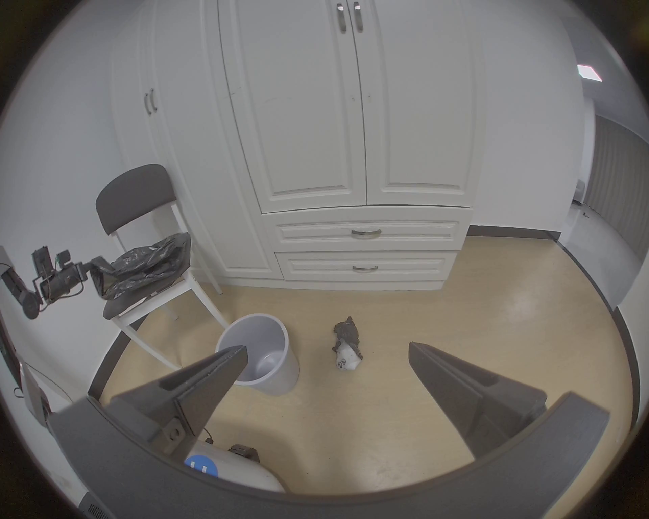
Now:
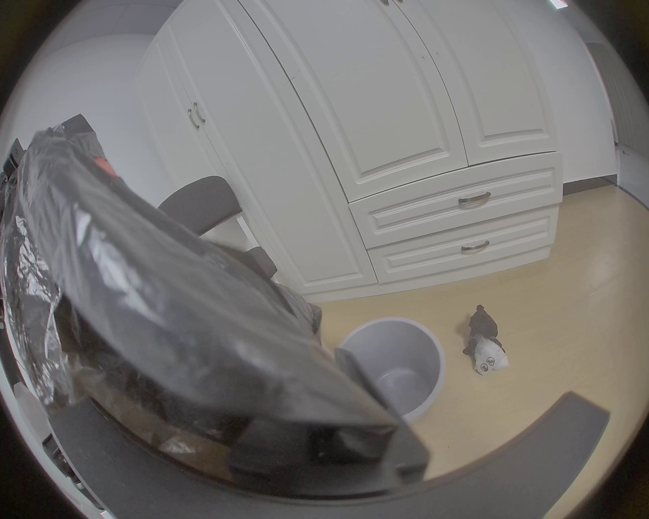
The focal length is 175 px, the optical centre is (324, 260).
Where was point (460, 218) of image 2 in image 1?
[352, 244]
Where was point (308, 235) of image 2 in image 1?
[229, 231]
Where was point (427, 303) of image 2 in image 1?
[319, 304]
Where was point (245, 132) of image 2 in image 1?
[187, 131]
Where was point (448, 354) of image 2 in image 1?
[320, 348]
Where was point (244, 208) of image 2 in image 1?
[178, 197]
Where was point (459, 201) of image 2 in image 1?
[352, 231]
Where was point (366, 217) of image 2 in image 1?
[274, 228]
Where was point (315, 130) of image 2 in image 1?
[242, 147]
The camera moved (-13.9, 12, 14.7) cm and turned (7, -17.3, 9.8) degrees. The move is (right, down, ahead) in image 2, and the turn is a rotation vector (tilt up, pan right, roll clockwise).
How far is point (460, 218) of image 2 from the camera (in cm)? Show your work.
Match in image 1: (352, 244)
Lens distortion: too large to triangulate
Depth ≈ 47.2 cm
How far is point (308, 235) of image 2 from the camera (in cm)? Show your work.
Match in image 1: (229, 231)
Lens distortion: too large to triangulate
Depth ≈ 69.2 cm
